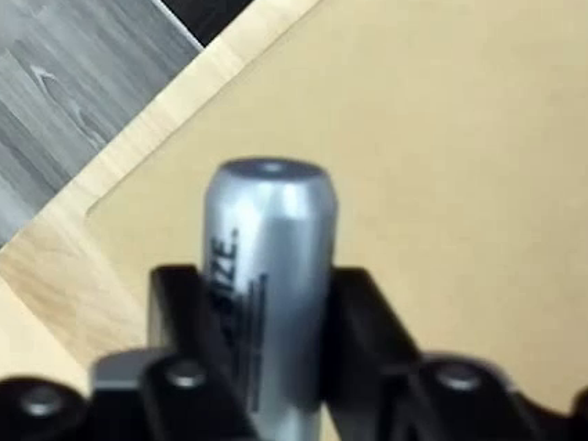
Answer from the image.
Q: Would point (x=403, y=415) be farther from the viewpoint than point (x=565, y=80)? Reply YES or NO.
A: NO.
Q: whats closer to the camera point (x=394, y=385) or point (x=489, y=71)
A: Point (x=394, y=385).
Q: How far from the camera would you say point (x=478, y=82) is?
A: 14.1 inches.
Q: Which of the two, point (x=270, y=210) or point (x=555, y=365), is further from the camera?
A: Point (x=555, y=365).
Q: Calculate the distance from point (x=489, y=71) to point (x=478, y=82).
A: 0.2 inches.
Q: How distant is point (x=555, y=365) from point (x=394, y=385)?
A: 10.0 inches.
